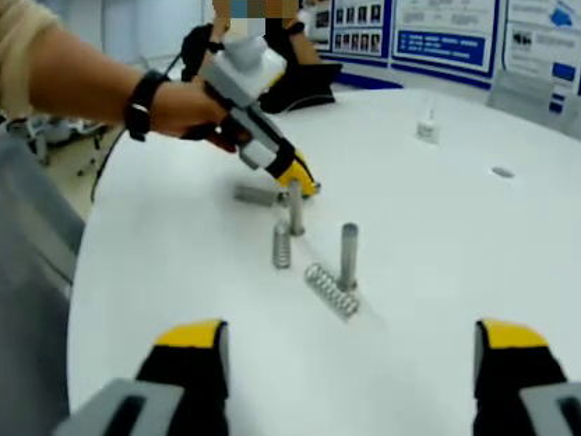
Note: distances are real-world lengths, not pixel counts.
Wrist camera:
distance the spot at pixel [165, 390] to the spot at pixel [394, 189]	33.4 centimeters
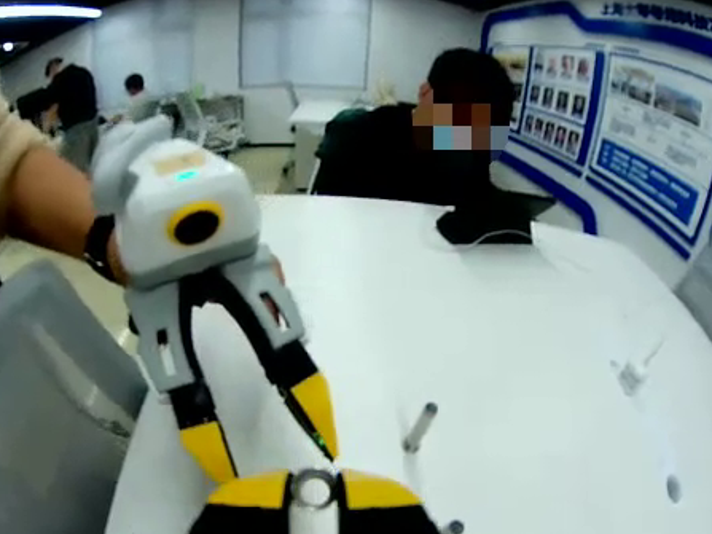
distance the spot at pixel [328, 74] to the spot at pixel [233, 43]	126.5 centimeters
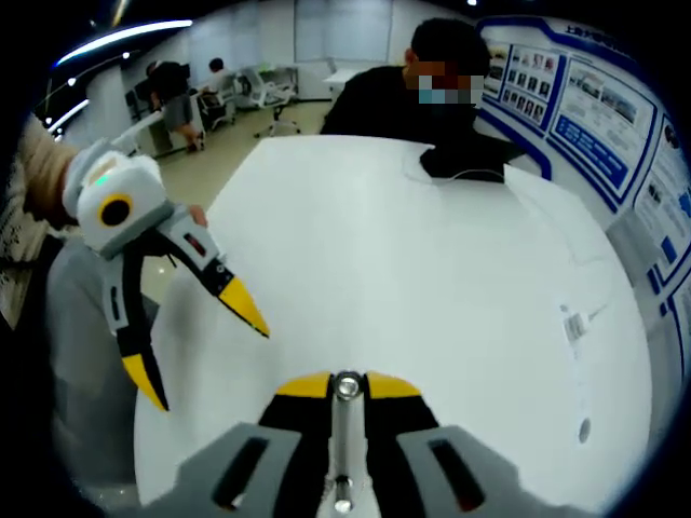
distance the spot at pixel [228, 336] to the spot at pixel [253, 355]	3.7 centimeters
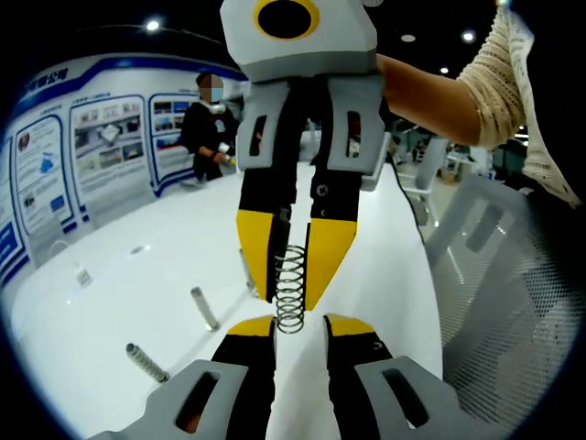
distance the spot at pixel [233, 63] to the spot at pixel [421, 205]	352.6 centimeters
